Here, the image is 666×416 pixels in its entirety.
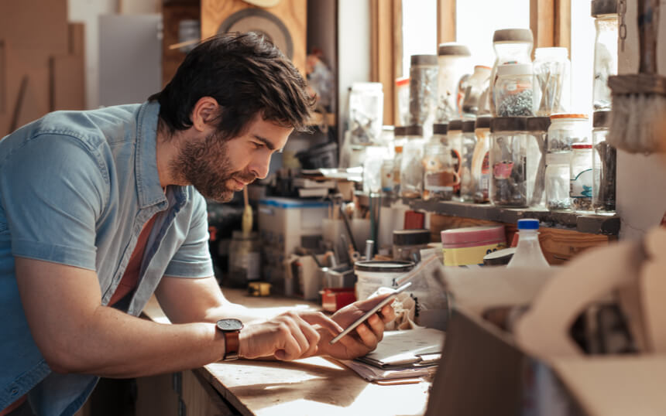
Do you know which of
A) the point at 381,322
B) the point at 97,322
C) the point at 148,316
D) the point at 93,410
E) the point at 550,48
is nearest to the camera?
the point at 97,322

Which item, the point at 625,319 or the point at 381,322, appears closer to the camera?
the point at 625,319

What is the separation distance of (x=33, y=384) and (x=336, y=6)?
2139 millimetres

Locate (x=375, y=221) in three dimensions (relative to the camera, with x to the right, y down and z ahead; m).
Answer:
(0.15, 0.05, 2.44)

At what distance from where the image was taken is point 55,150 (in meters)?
1.22

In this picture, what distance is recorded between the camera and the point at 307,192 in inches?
103

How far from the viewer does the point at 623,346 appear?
0.56 m

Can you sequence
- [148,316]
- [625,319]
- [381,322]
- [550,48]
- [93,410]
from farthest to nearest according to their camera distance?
[93,410] → [148,316] → [550,48] → [381,322] → [625,319]

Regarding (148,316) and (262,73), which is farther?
(148,316)

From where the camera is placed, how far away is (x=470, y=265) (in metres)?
1.57

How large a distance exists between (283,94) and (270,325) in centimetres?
49

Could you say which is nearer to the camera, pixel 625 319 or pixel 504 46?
pixel 625 319

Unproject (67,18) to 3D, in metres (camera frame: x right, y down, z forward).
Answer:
(-2.00, -1.44, 5.09)

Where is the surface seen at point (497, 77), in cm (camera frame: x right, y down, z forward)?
(41, -32, 168)

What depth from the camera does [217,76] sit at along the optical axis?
1465 mm

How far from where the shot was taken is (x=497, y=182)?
171 centimetres

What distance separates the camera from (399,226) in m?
2.42

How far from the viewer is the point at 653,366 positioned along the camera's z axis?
0.53 m

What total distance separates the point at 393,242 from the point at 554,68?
0.71 metres

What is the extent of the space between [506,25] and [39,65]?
3.91 metres

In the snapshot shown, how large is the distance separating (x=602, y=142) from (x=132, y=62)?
13.5ft

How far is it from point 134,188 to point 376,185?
4.03ft

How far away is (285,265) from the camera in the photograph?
2480mm
